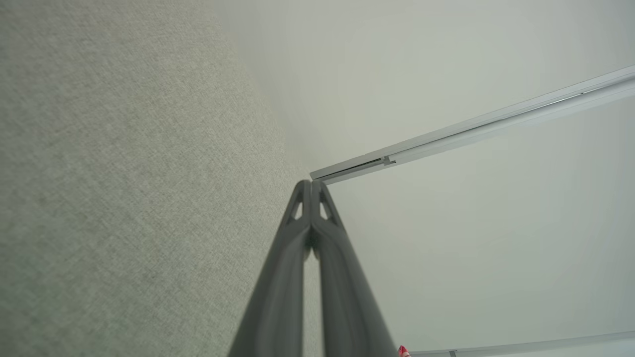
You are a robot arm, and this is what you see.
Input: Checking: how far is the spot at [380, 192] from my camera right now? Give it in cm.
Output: Maybe 80 cm.
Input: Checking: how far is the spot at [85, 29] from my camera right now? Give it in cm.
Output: Maybe 15 cm.
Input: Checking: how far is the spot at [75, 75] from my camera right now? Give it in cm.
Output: Maybe 14 cm.
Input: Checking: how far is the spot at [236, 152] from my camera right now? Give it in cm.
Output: Maybe 25 cm.
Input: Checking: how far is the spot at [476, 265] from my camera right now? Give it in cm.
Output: Maybe 89 cm.
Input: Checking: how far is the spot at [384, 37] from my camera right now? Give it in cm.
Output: Maybe 58 cm.
